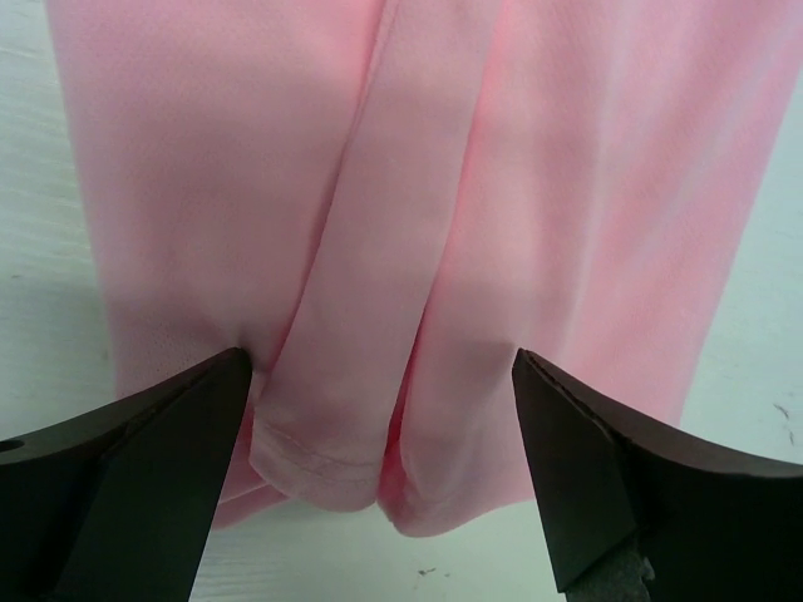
fingertips—the pink cloth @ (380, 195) distance in m? Leave out the unit.
Answer: 0.051
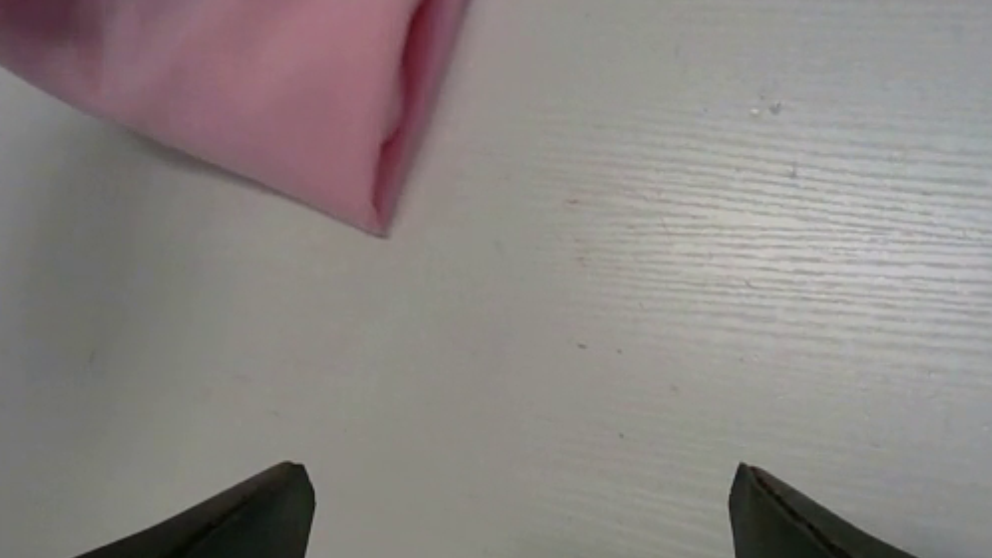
fingertips—the smooth pink cloth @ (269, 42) distance in m? Leave out the unit.
Answer: 0.226
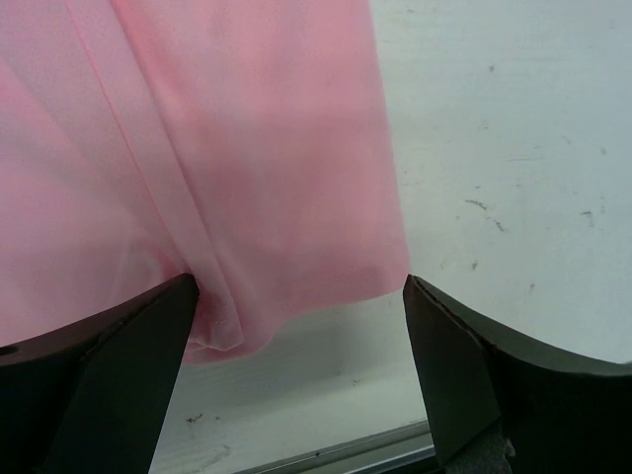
fingertips—the pink cloth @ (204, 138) distance in m? Leave out the unit.
Answer: 0.068
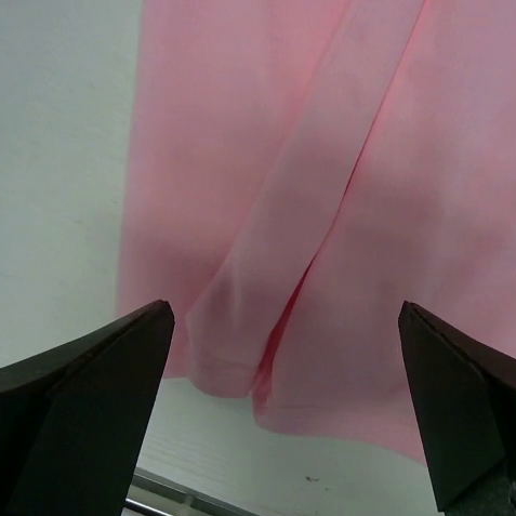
fingertips—the pink cloth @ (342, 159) distance in m? Leave out the unit.
Answer: 0.070
